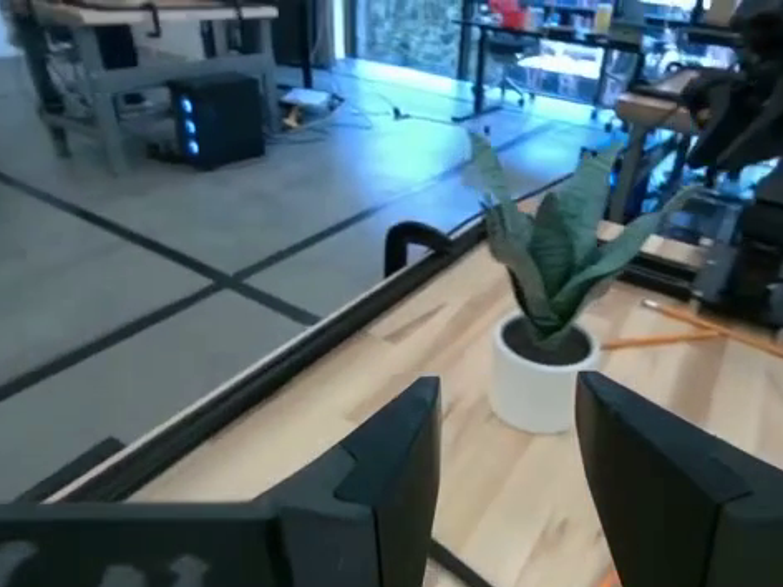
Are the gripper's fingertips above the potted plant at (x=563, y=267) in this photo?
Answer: No
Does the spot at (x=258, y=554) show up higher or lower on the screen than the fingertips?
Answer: Lower
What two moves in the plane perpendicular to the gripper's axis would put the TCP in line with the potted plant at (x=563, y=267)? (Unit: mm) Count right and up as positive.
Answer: (+75, -66)
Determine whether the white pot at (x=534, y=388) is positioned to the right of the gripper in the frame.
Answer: Yes
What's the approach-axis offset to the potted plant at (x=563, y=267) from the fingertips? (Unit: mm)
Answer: 325
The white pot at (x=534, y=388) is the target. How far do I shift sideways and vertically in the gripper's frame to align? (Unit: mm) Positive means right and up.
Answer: (+56, -171)
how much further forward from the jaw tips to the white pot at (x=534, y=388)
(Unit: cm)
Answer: 31
